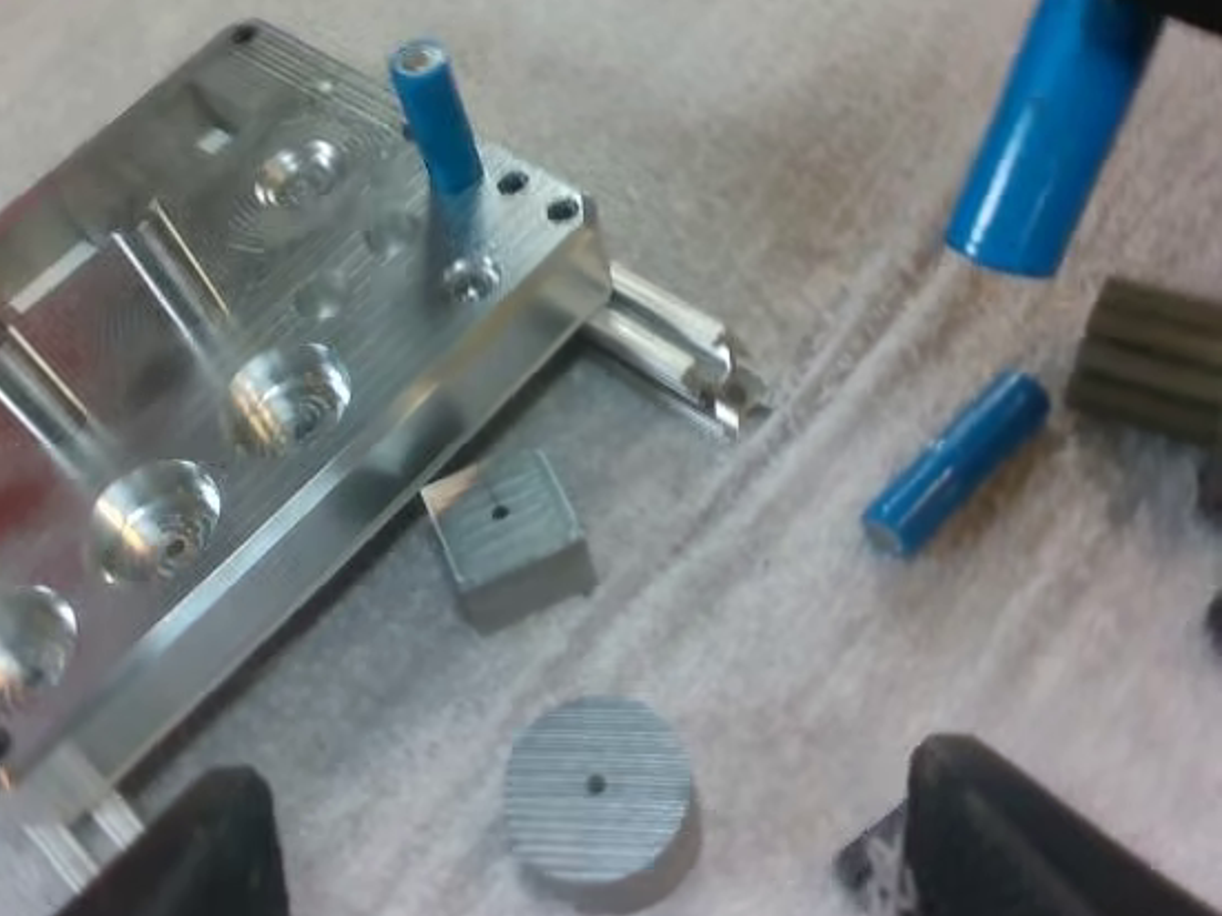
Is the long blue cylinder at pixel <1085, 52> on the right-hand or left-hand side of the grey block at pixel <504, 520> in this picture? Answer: right
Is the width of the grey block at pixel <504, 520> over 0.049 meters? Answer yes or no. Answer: no
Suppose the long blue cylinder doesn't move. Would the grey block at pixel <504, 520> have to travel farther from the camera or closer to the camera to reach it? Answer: closer
